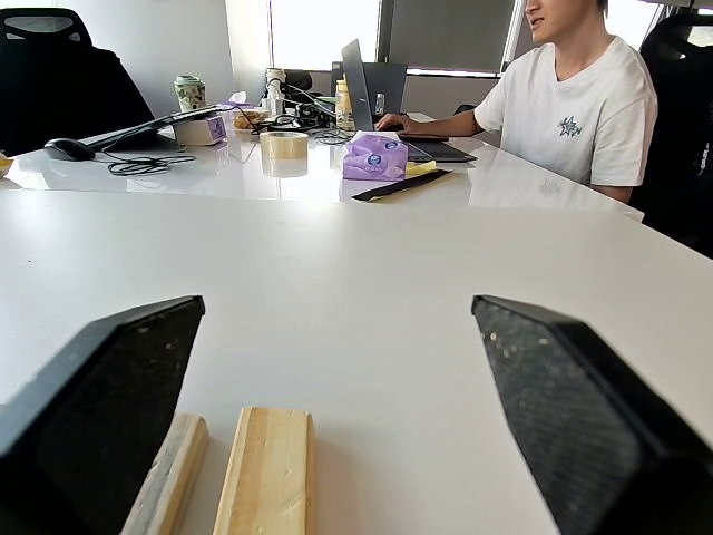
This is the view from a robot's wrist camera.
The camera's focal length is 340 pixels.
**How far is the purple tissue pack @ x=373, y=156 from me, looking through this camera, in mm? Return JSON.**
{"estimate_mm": 579}

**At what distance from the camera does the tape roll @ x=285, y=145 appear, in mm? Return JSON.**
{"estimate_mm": 716}

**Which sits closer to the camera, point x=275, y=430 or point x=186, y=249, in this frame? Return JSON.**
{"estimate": "point x=275, y=430"}

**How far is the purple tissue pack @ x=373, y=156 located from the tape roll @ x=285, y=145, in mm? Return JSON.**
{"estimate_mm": 236}

